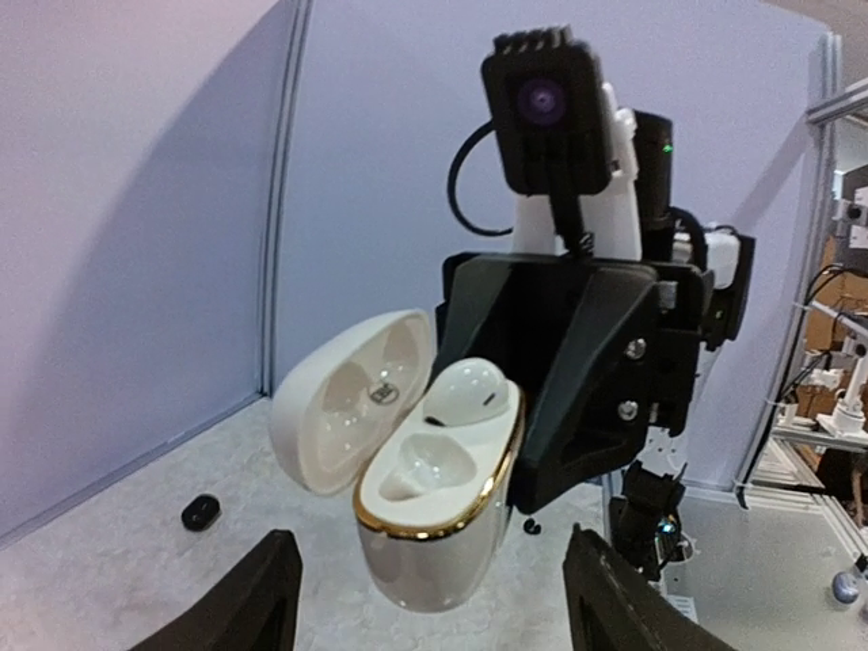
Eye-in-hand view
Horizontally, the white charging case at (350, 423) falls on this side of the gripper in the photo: left
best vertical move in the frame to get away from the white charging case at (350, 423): down
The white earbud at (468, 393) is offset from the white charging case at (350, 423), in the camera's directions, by 20 millimetres to the right, 3 millimetres up and 13 millimetres forward.
